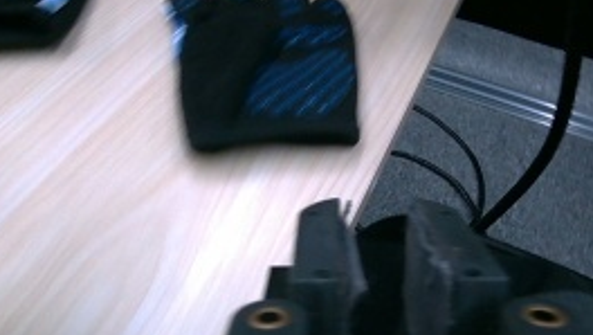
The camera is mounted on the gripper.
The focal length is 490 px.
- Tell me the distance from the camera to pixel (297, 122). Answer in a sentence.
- Seen from the camera, pixel (297, 122) lies at a depth of 19.7 cm.
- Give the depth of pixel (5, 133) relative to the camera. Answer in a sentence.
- Pixel (5, 133) is at a depth of 20.0 cm.
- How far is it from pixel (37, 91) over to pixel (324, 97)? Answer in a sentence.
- The distance separating pixel (37, 91) and pixel (324, 97) is roughly 12.2 cm.
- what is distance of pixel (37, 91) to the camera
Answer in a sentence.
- Relative to the camera, pixel (37, 91) sits at a depth of 21.8 cm.
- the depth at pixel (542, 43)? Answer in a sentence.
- The range from the camera to pixel (542, 43) is 115.6 cm.
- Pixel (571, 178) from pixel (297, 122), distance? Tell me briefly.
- Straight-line distance, pixel (571, 178) to pixel (297, 122): 98.1 cm.
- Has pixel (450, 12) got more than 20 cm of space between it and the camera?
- yes
